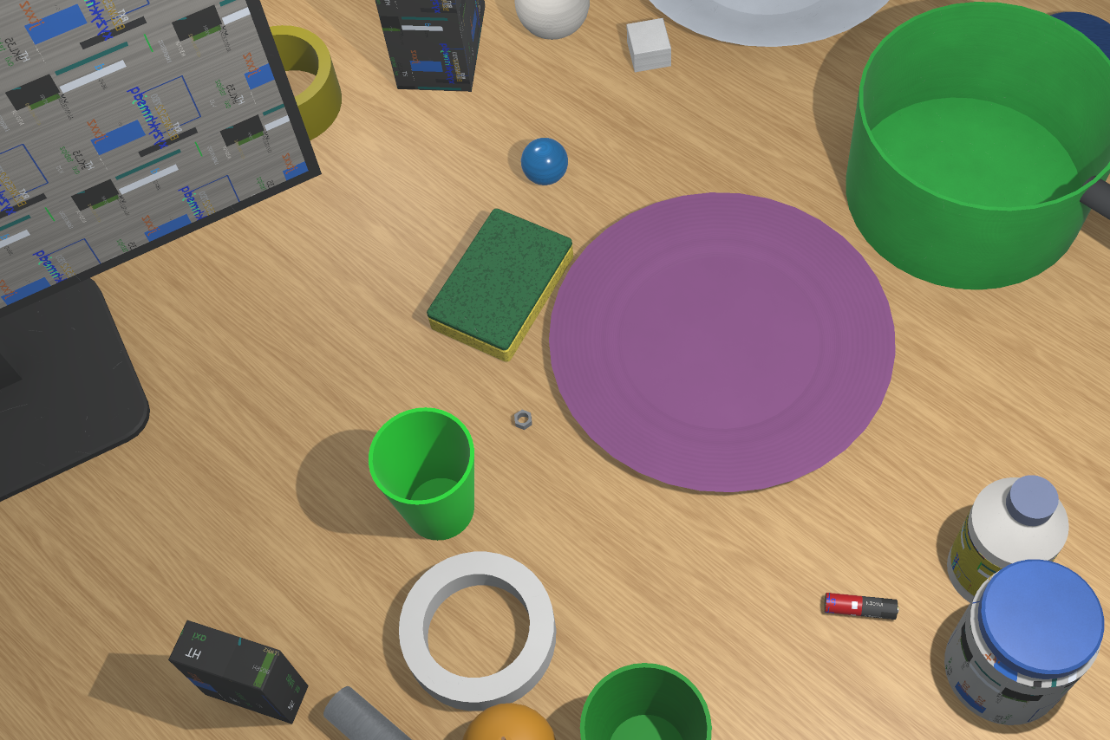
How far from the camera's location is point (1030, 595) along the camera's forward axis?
2.893ft

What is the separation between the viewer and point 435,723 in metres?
0.989

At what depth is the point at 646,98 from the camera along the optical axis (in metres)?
1.237

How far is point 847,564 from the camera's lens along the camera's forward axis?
1.024 metres

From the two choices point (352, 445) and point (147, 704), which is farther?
point (352, 445)

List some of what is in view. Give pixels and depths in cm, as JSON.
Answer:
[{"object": "bottle", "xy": [1007, 531], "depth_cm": 91.4}, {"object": "jar", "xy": [1024, 641], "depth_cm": 86.8}]

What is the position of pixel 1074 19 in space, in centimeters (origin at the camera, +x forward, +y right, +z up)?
(120.3, 44.3, 29.9)

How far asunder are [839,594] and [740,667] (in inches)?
3.44

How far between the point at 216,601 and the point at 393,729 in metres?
0.175

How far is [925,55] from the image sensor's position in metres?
1.159

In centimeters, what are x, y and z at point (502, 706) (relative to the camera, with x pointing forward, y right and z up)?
(94.2, -3.5, -22.5)

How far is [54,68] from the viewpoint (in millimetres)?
886

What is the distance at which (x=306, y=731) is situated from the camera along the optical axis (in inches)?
39.07

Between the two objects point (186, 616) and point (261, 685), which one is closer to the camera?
point (261, 685)

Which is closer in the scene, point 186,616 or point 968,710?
point 968,710

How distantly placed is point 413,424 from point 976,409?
42.8cm

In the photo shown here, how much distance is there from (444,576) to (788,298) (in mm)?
355

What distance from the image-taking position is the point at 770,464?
3.452 feet
